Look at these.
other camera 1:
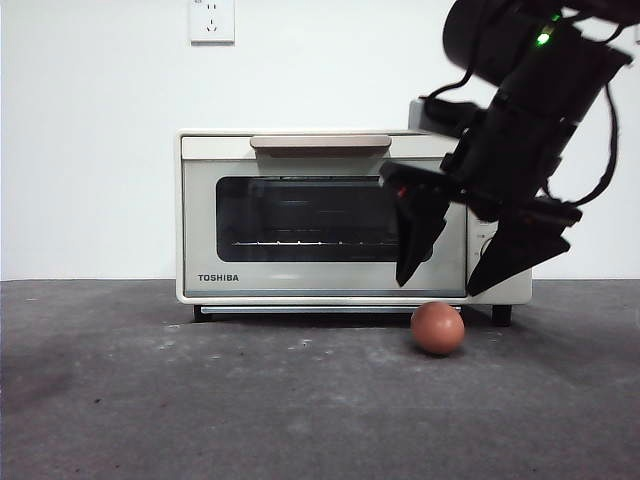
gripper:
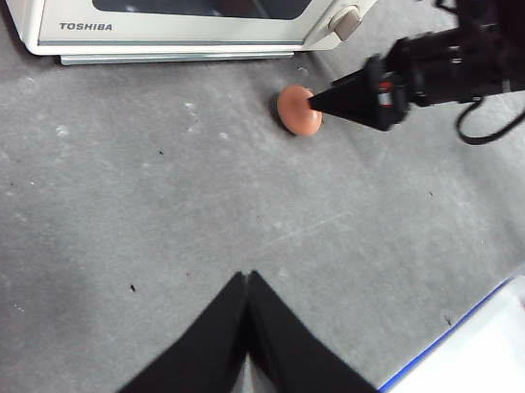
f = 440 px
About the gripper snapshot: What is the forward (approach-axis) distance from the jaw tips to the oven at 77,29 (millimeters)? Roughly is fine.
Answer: 253
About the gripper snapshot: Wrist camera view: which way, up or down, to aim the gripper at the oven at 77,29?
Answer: up
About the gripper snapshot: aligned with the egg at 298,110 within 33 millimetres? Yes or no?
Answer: no
